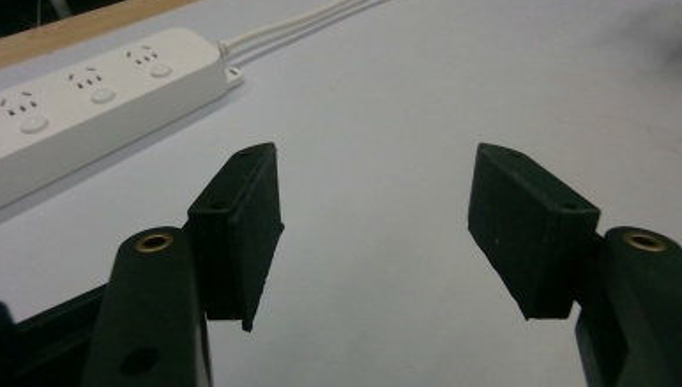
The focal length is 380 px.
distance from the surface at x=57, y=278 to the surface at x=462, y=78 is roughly 12.7 inches
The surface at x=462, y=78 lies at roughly 13.1 inches from the camera.
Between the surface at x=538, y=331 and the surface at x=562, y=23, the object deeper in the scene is the surface at x=562, y=23.
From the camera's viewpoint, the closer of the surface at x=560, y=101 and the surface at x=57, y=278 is the surface at x=57, y=278.
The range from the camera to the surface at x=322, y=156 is 10.6 inches.
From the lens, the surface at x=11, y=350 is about 2.4 inches away.
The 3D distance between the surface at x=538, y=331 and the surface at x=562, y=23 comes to 13.8 inches.
